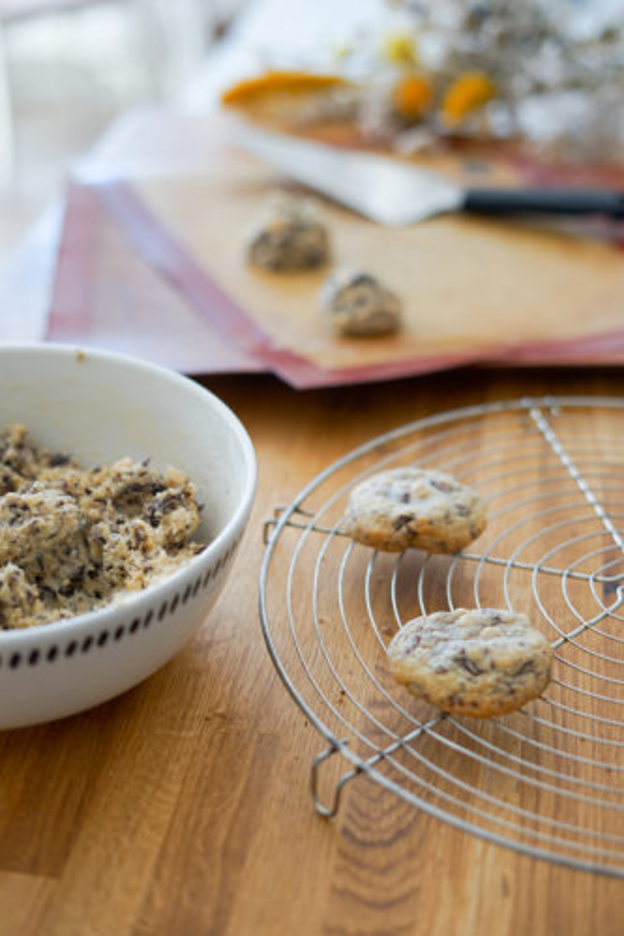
**Question:** Quick check: width of the unbaked cookie dough ball at [289, 238]?
**Answer:** Just about 4.3 centimetres.

**Question:** What distance separates the unbaked cookie dough ball at [289, 238] from the camera?
**Answer:** I'd estimate 79.4 centimetres.

